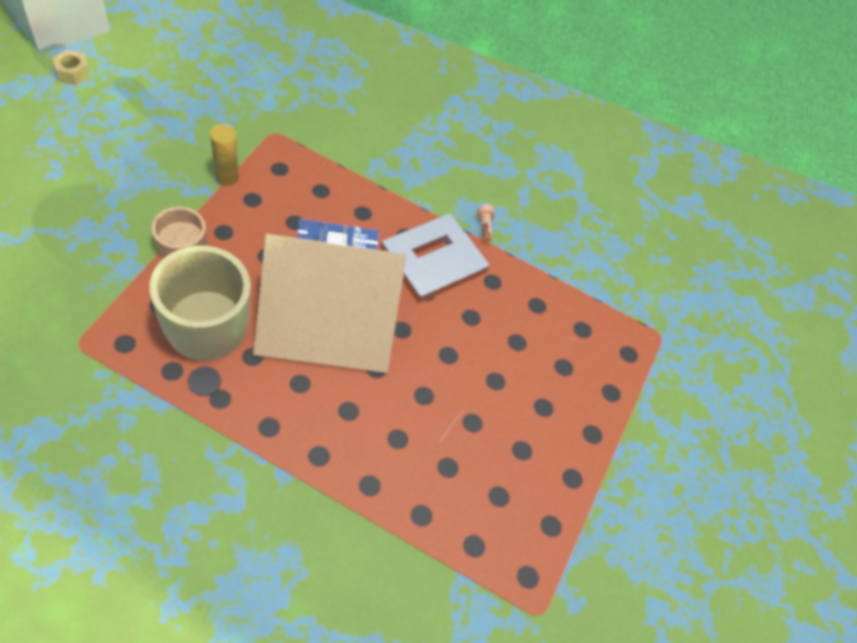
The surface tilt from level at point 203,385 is 0 degrees.
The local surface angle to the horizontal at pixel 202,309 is 0 degrees.
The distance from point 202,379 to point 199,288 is 7.3 centimetres.
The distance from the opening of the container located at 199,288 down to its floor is 4.8 centimetres.
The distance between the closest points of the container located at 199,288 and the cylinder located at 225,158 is 10.3 centimetres.
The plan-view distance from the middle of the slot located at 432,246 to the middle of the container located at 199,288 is 19.2 centimetres.
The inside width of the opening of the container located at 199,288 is 5.8 centimetres.
